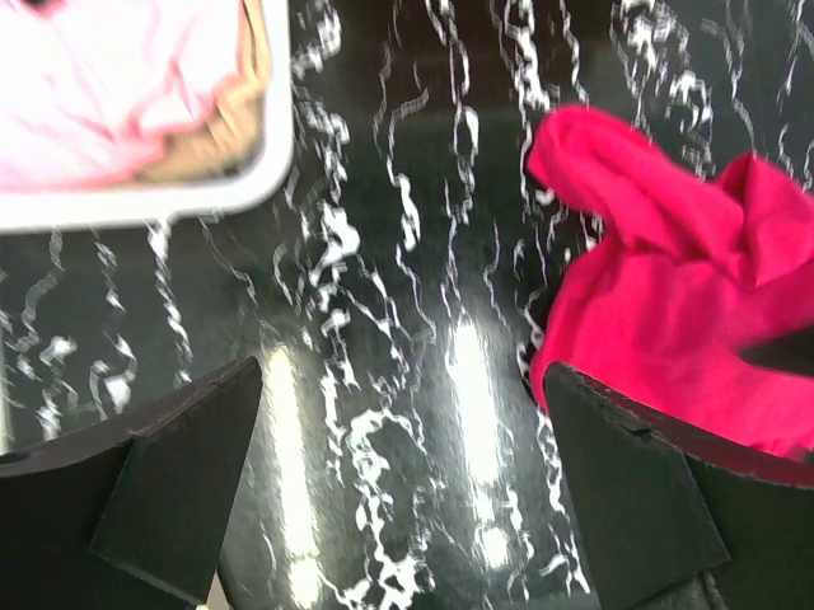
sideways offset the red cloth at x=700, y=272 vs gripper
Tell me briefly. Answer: Maybe 20 cm to the right.
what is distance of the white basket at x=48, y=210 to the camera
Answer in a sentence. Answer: I'd estimate 24 cm.
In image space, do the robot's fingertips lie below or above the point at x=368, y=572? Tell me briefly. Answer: In the image, the robot's fingertips are above the point at x=368, y=572.
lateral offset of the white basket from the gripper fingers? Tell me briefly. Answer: From here, 17 cm to the left.
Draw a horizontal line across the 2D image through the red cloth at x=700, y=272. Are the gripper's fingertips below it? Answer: Yes.
